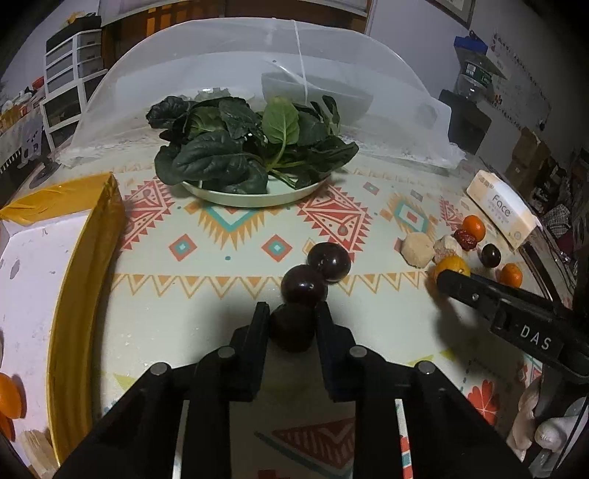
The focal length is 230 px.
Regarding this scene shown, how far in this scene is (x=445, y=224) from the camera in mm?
229

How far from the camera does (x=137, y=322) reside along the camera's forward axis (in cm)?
11.2

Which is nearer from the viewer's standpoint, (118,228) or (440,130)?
(118,228)

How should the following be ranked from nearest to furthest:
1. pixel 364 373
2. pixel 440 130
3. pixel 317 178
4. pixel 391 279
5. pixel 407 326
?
pixel 364 373 → pixel 407 326 → pixel 391 279 → pixel 317 178 → pixel 440 130

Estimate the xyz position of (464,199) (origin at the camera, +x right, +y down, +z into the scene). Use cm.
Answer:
(28.7, -8.4, 29.1)

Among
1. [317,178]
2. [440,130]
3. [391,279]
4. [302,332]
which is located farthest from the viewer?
[440,130]

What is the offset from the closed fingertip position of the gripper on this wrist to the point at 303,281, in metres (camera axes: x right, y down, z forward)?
(0.006, -0.017, -0.005)

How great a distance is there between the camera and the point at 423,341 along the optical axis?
132mm

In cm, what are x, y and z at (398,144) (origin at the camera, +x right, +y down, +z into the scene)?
(16.6, -16.4, 29.8)

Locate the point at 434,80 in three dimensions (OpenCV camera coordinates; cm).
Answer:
(95.0, -112.9, 95.8)

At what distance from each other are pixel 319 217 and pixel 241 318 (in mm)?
110

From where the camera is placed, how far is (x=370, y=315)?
0.142 metres

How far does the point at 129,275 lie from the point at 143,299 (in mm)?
24

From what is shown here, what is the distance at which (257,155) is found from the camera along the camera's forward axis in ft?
0.579

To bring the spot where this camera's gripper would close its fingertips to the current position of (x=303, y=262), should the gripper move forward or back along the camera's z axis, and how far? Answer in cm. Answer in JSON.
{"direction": "forward", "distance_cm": 3.1}

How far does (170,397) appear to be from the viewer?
0.058m

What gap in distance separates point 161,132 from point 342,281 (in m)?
0.219

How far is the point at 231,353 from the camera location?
0.249 feet

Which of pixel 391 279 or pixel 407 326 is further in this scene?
pixel 391 279

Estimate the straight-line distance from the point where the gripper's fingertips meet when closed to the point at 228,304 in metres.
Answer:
0.039

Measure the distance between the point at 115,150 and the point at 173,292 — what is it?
0.897 ft

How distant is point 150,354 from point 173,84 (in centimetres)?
42.0

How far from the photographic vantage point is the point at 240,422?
9.0 centimetres

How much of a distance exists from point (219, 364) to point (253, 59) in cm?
45.3

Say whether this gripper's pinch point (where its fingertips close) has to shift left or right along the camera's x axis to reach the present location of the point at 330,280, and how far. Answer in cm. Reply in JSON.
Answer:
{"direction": "right", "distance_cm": 2.4}

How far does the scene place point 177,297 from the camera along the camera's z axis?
0.422 ft

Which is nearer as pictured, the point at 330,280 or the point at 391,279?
the point at 330,280
